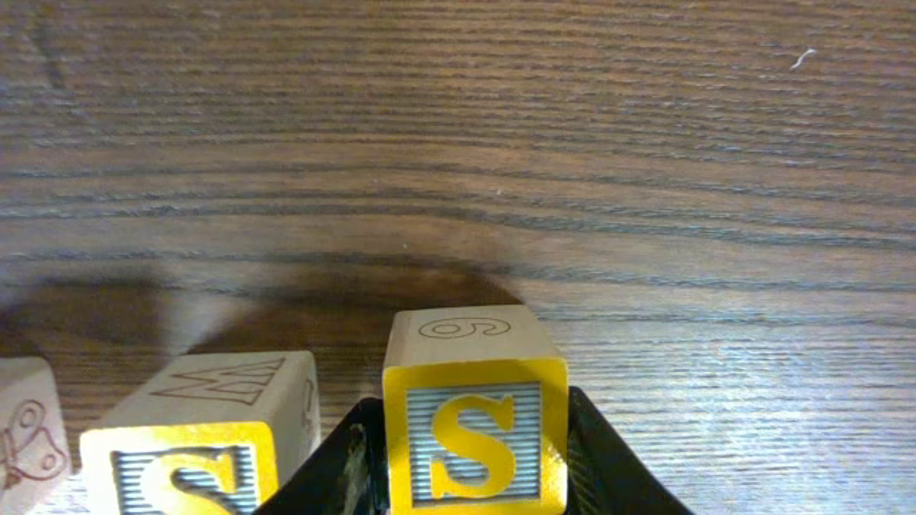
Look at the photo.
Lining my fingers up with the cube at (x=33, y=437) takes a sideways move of 3 inches to the left.
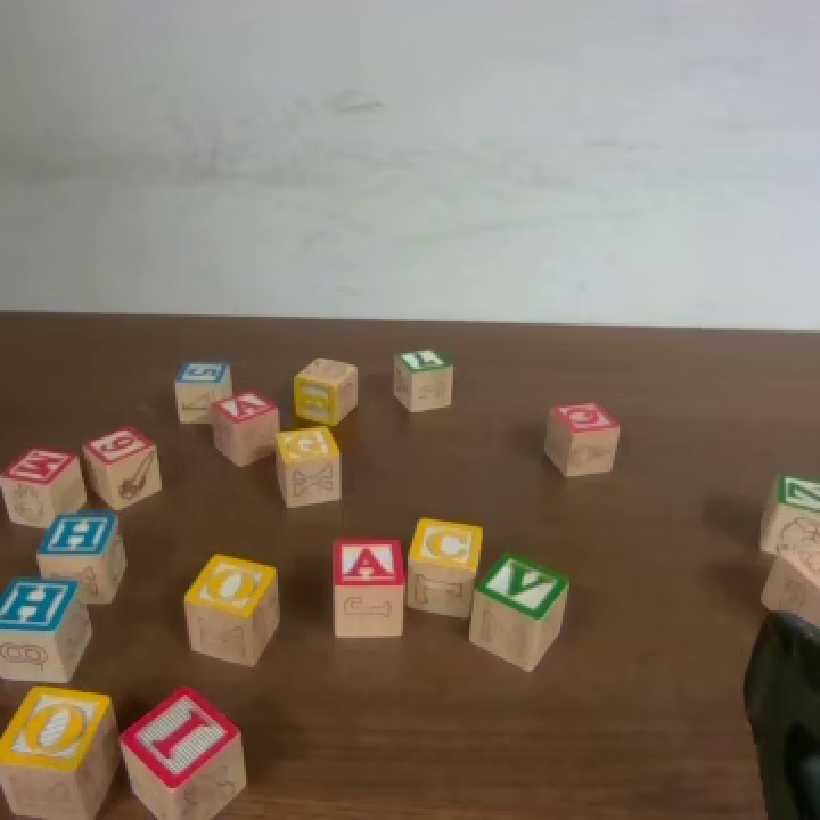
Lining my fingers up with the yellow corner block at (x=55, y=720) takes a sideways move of 4 inches to the left.
